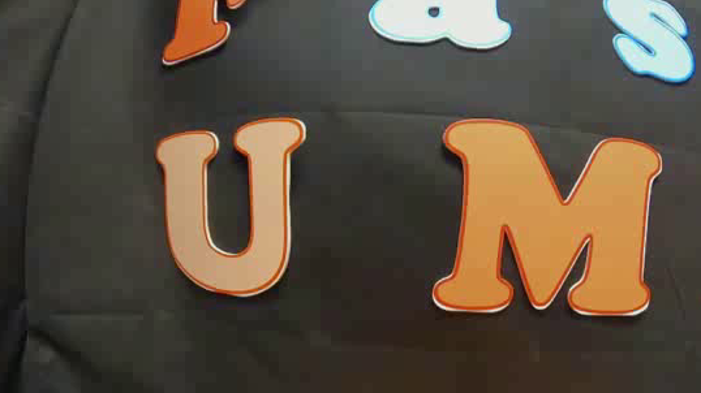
How far away does the spot at pixel column 306, row 168 sit from the point where this was shot (centimeters)? It's 64cm away.
If you measured straight from the spot at pixel column 259, row 128 to the spot at pixel column 306, row 168 with a ruler, what would you get (centimeters)? It's about 11cm.
the depth at the spot at pixel column 180, row 297 (centimeters)? It's roughly 66cm from the lens.
